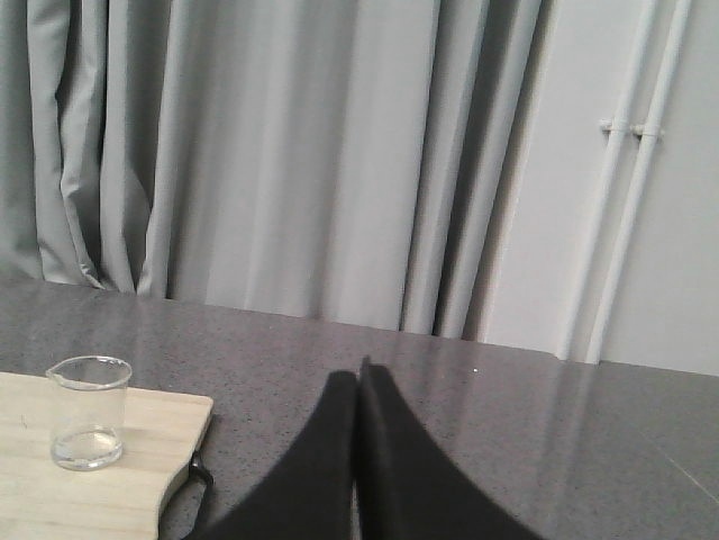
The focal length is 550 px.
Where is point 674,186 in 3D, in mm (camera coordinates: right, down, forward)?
(458, -105, 817)

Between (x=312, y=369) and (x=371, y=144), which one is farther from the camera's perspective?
(x=371, y=144)

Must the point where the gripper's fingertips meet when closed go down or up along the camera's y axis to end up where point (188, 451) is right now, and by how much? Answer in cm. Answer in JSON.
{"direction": "down", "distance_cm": 10.8}

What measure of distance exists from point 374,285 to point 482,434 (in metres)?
0.319

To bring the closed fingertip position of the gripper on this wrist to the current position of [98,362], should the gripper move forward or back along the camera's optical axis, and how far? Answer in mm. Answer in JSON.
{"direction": "forward", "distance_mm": 269}

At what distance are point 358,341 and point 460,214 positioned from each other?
9.68 inches

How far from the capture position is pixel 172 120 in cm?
73.9

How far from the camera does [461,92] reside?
769mm

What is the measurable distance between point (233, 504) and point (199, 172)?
524mm

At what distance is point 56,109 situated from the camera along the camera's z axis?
0.722m

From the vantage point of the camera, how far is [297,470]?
0.076 meters

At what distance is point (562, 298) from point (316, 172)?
1.356 feet

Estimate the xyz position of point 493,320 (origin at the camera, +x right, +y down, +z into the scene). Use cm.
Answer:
(19.9, 9.5, 83.9)

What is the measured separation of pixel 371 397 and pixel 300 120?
2.327 feet

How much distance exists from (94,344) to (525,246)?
0.586 metres

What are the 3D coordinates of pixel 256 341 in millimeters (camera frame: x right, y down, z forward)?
(-134, 105, 691)

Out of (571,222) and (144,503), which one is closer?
(144,503)

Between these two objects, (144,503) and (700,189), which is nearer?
(144,503)

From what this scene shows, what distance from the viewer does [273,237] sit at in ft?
2.591

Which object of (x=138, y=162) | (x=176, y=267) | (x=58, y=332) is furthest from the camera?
(x=176, y=267)

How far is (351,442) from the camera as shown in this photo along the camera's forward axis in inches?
3.32

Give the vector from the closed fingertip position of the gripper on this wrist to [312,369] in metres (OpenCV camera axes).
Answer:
(-0.059, 0.096, 0.515)

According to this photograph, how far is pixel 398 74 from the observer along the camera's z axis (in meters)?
0.765

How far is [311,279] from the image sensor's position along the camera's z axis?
0.813m

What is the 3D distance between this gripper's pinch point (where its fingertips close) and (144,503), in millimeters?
285

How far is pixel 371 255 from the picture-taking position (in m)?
0.809

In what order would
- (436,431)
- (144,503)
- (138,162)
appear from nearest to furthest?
(144,503), (436,431), (138,162)
